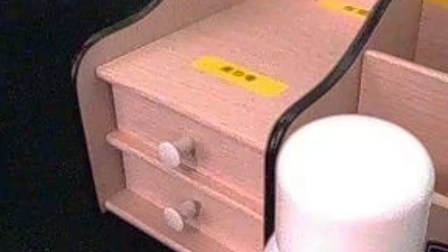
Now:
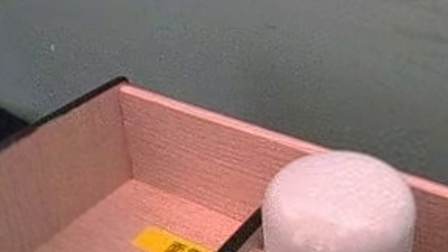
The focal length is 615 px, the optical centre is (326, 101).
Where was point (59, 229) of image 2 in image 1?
out of view
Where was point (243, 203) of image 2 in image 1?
out of view
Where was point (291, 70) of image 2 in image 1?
out of view
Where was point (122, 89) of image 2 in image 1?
out of view
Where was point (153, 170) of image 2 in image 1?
out of view
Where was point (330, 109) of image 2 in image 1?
out of view
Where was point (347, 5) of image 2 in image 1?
out of view
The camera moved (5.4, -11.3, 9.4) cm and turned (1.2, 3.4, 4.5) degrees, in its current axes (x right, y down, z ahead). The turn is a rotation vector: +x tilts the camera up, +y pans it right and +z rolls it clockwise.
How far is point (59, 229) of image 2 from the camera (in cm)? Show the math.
Match in image 1: out of view, so can't triangulate
Estimated depth ≈ 27.9 cm
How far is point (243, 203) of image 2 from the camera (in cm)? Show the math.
Match in image 1: out of view, so can't triangulate
Estimated depth ≈ 28.2 cm
